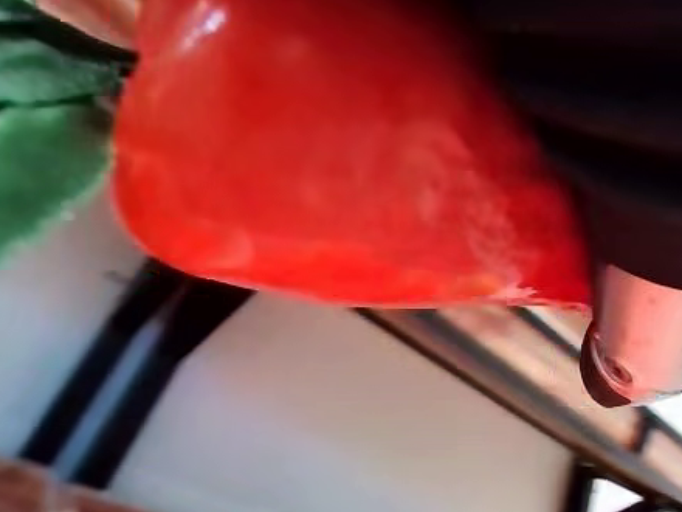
Report the depth value at the spot at pixel (371, 253). Round it. approximately 9 cm
Give me the depth of the spot at pixel (416, 73). Round it. approximately 8 cm
distance the spot at pixel (299, 137) and the spot at pixel (76, 183)
Round it. approximately 5 cm
Give me the range from the camera to the spot at pixel (521, 284). Round it. approximately 9 cm
Estimate, in the real 3D scene, the distance from the spot at pixel (371, 253) to the spot at pixel (586, 169). Round it. approximately 4 cm
How far would I have to move to get from the spot at pixel (416, 73) to the spot at pixel (521, 284) in a straight line? Round it. approximately 4 cm
Okay, the spot at pixel (586, 169) versus the spot at pixel (76, 183): which one's closer to the camera? the spot at pixel (586, 169)
